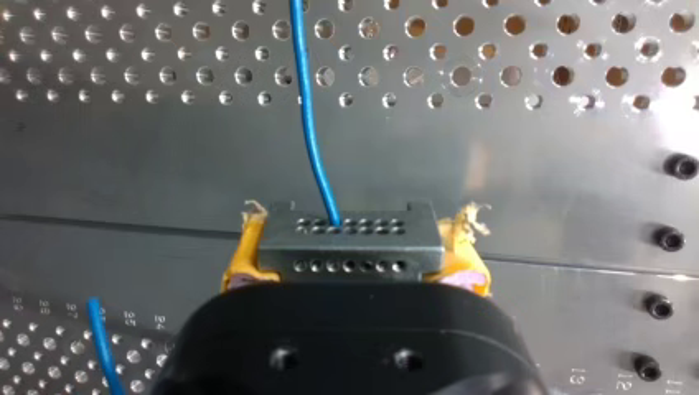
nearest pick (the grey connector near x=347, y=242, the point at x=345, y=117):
grey connector near x=347, y=242
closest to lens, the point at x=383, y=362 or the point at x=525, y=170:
point at x=383, y=362
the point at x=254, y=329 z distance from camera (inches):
3.1
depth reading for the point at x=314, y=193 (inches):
9.5
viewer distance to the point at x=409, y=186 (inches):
9.0
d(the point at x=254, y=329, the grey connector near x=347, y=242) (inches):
1.6
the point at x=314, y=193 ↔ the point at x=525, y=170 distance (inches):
3.8
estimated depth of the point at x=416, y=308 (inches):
3.2
